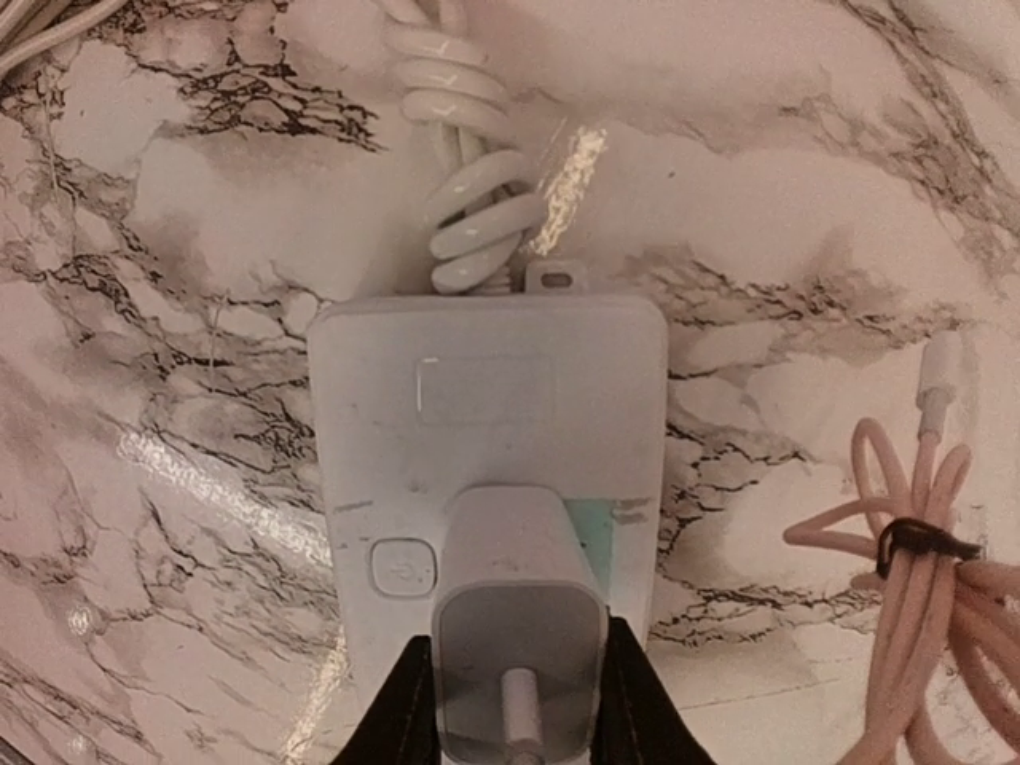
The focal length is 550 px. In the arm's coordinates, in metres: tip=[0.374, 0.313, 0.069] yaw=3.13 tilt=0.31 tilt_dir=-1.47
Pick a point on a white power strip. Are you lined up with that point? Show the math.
White power strip: pixel (486, 383)
Going straight down, the gripper lands at: (503, 657)
Offset right in the picture ≈ -0.004 m
Offset up in the picture ≈ 0.047 m
Picture right, in the arm's axes = (cos(yaw), sin(yaw)) = (cos(3.13), sin(3.13)) = (-1.000, 0.012)
Picture up, in the arm's axes = (-sin(yaw), cos(yaw)) = (-0.012, -1.000)
Move = offset right × picture right + offset up × picture up = -0.004 × (-1.000, 0.012) + 0.047 × (-0.012, -1.000) = (0.003, -0.047) m
Goal = tip + move = (0.374, 0.313) + (0.003, -0.047) = (0.377, 0.266) m
Distance to move = √(0.003² + (-0.047)²) = 0.047 m
Lined up (within 0.02 m)? 0.047 ≥ 0.02, so no
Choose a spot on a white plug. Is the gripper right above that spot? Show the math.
White plug: pixel (518, 582)
Going straight down, the gripper lands at: (503, 657)
Offset right in the picture ≈ 0.003 m
Offset up in the picture ≈ 0.024 m
Picture right, in the arm's axes = (cos(yaw), sin(yaw)) = (cos(3.13), sin(3.13)) = (-1.000, 0.012)
Picture up, in the arm's axes = (-sin(yaw), cos(yaw)) = (-0.012, -1.000)
Move = offset right × picture right + offset up × picture up = 0.003 × (-1.000, 0.012) + 0.024 × (-0.012, -1.000) = (-0.003, -0.024) m
Goal = tip + move = (0.374, 0.313) + (-0.003, -0.024) = (0.371, 0.289) m
Distance to move = √((-0.003)² + (-0.024)²) = 0.024 m
Lined up (within 0.02 m)? 0.024 ≥ 0.02, so no
